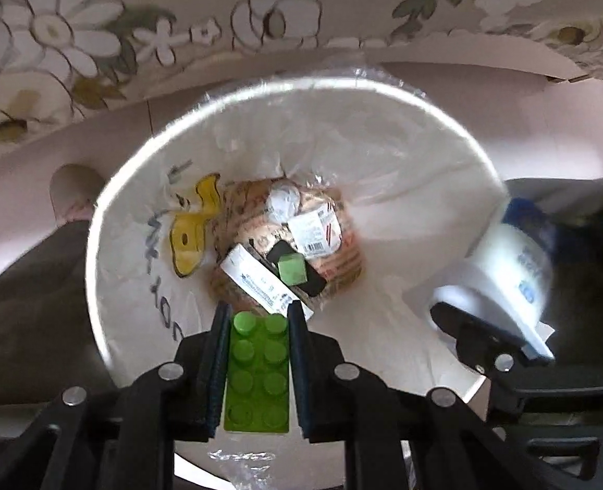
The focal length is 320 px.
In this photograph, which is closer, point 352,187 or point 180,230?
point 180,230

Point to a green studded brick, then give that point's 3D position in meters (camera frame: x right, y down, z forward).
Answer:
[257,377], at (-0.013, 0.043, 0.097)

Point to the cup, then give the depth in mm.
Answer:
[514,268], 104 mm

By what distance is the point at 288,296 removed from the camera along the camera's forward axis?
1.184 ft

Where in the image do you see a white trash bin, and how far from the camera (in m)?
(134, 179), 0.129 m

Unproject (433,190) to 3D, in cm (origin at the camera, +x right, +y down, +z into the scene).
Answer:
(9.5, -3.7, 21.1)

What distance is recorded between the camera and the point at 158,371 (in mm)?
74

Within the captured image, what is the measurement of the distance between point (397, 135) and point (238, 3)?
0.384 ft

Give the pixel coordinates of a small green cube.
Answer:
(293, 269)

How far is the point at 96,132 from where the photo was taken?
0.353 meters

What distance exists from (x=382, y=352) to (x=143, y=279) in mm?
224

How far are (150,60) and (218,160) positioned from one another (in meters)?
0.084

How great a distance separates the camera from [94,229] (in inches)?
5.05

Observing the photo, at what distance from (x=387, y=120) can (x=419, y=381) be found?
0.195m

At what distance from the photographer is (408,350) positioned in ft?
0.875

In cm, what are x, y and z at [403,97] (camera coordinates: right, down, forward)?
(5.1, -7.0, 13.8)

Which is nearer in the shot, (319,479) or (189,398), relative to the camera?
(189,398)

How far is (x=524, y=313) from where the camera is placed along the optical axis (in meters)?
0.097

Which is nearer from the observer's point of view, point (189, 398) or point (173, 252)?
point (189, 398)

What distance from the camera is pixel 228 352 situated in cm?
9.9

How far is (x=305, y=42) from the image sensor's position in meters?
0.135
